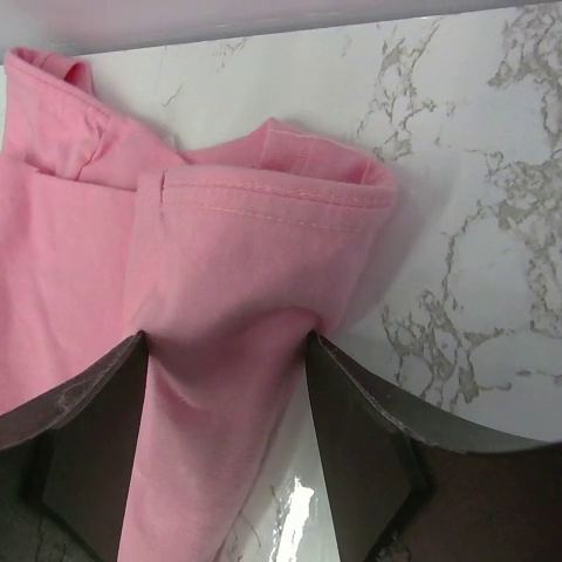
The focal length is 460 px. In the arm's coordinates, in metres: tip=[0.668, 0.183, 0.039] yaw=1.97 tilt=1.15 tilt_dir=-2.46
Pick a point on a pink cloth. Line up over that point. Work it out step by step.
Pink cloth: pixel (235, 251)
Going straight down, the gripper lands at: (226, 345)
Error right in the image: about 0.010 m
Error up in the image: about 0.028 m
Image right, in the arm's axes = (cos(yaw), sin(yaw)) = (cos(1.97), sin(1.97)) = (-0.389, 0.921)
Image up, in the arm's axes = (-sin(yaw), cos(yaw)) = (-0.921, -0.389)
Move = error right * image right + error up * image up = 0.010 * (-0.389, 0.921) + 0.028 * (-0.921, -0.389) = (-0.030, -0.002) m
Target = tip + move = (0.668, 0.183) + (-0.030, -0.002) = (0.638, 0.181) m
Length of the move = sqrt((-0.030)^2 + (-0.002)^2) = 0.030 m
Lined up to begin with (within 0.02 m)? 0.030 >= 0.02, so no
